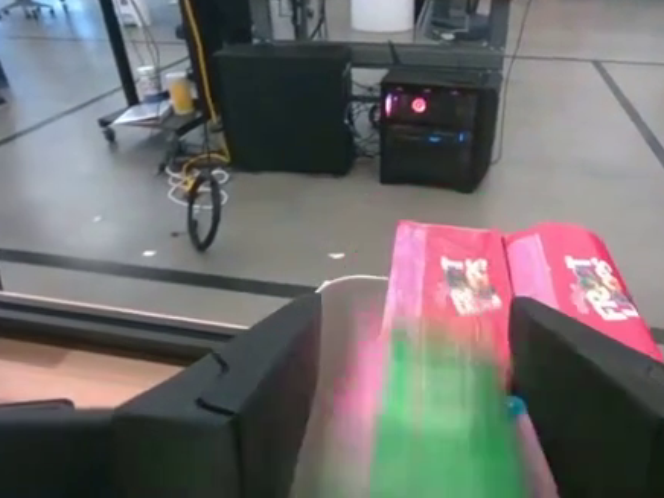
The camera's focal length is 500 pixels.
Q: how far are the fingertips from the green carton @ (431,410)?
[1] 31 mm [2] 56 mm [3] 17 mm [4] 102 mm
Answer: 1
